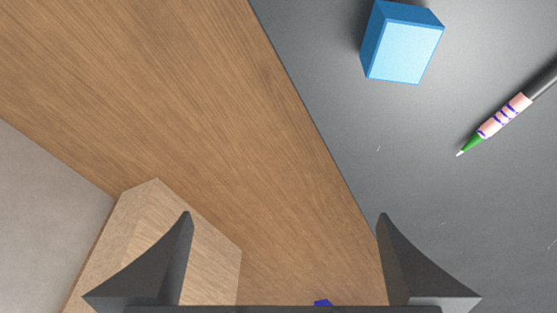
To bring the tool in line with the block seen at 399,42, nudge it right.
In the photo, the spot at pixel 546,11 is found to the right of the gripper.
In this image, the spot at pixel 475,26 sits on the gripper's right.
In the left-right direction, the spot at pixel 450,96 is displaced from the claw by 13 cm right.
